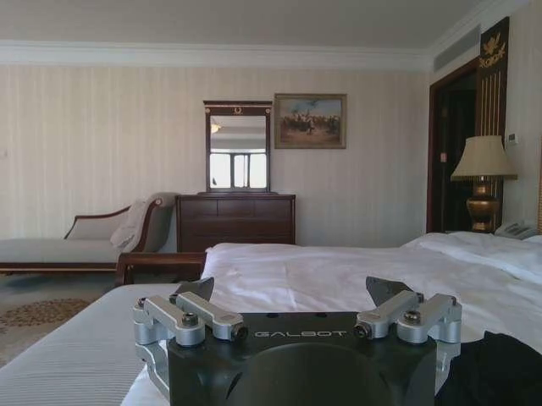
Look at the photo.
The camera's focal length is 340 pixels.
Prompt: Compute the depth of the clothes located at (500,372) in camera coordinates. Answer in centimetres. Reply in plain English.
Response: The clothes located at (500,372) has a depth from the camera of 45.6 centimetres.

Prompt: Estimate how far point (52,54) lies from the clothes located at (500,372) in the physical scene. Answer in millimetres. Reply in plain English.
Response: The clothes located at (500,372) and point (52,54) sit about 4469 millimetres from each other.

